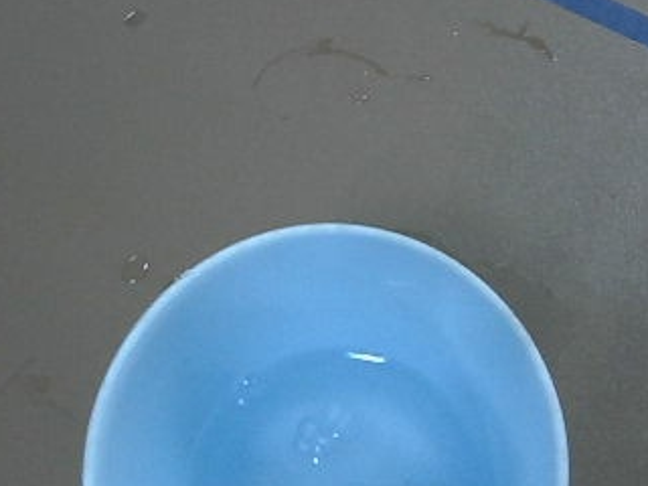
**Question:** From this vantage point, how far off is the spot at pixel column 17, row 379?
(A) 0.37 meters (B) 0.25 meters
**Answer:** (B) 0.25 meters

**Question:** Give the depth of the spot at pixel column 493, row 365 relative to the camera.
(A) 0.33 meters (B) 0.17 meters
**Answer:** (B) 0.17 meters

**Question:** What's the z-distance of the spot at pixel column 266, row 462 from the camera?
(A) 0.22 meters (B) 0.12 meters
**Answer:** (A) 0.22 meters

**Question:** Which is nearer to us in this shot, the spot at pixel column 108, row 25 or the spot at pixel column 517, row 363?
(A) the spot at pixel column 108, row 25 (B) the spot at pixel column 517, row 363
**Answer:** (B) the spot at pixel column 517, row 363

